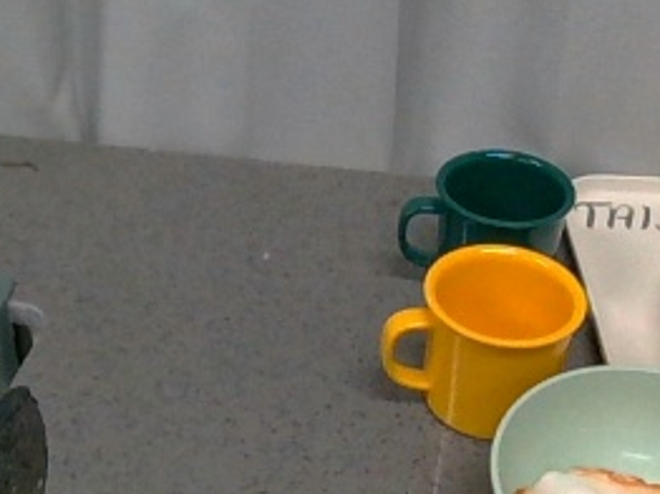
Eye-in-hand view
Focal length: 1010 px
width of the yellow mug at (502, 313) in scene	2.8 in
